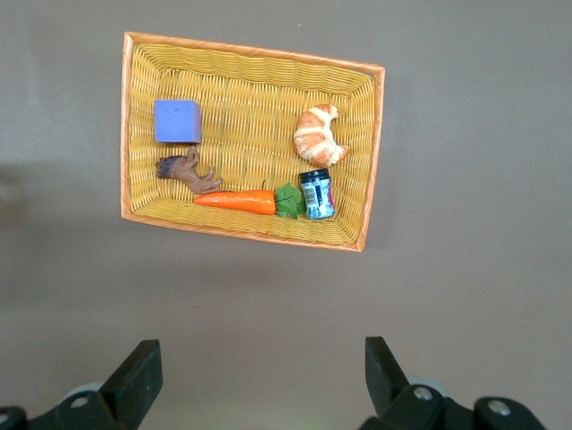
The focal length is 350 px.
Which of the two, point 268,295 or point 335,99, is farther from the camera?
point 268,295

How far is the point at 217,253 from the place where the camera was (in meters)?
0.62

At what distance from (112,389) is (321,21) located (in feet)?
1.99

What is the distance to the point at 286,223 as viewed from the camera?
0.59 metres

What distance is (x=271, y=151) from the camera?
0.60m

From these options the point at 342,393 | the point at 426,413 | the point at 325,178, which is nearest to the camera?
the point at 426,413

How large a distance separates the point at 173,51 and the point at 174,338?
494 mm

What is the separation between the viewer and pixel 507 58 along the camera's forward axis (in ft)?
1.89

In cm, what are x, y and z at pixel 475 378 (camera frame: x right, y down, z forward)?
(35.9, 30.9, 65.0)

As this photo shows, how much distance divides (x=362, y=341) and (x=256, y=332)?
0.20 metres

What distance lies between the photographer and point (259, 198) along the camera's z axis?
1.914 feet

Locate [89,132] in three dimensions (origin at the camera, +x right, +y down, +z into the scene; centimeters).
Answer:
(-34.0, -14.2, 59.9)

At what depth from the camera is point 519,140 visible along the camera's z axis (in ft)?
1.94

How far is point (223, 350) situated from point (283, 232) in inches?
10.26

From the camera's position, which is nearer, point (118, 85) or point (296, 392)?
point (118, 85)

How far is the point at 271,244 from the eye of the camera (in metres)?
0.62

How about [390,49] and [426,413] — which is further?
[390,49]

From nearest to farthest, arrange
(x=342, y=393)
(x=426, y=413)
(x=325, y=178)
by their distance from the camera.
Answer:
(x=426, y=413), (x=325, y=178), (x=342, y=393)

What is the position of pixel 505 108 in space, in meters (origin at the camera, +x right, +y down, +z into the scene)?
(0.373, -0.181, 0.585)

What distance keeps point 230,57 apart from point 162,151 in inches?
7.68

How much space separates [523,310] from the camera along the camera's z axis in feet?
2.07

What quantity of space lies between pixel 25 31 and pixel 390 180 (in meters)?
0.66

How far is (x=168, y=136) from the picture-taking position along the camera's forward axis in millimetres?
536
